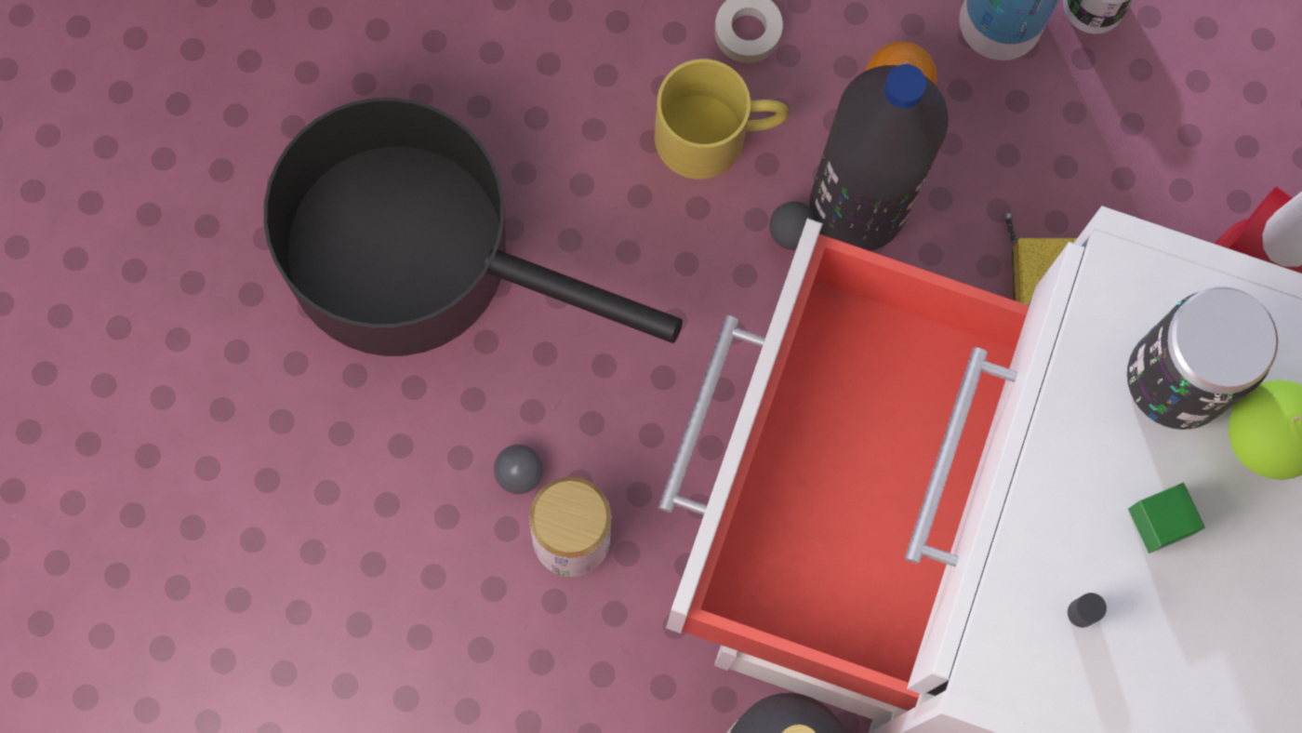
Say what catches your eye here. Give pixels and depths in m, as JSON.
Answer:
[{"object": "ball", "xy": [518, 469], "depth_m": 1.882}, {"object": "jar", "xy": [1202, 357], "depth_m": 1.387}]

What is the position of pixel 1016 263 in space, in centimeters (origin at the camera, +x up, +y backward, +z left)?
(9.0, -195.6, -32.1)

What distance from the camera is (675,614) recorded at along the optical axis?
1.637 m

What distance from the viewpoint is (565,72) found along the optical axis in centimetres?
200.8

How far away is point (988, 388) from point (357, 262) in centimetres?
56.5

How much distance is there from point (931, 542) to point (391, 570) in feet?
1.532

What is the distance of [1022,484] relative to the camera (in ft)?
4.873

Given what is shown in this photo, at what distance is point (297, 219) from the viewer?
196.6 centimetres

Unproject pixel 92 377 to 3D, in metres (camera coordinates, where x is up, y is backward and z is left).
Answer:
(-0.009, -1.934, 0.484)

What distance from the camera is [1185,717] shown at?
1.453 metres

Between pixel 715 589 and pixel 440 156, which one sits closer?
pixel 715 589

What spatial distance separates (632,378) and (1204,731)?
0.662 metres

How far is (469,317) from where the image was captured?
6.295 feet

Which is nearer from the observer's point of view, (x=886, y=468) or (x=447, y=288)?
(x=886, y=468)

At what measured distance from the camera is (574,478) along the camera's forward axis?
5.917ft

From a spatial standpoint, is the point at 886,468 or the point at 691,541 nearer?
the point at 886,468

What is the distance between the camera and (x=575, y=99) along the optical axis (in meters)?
2.003

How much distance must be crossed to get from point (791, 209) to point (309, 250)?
0.425m
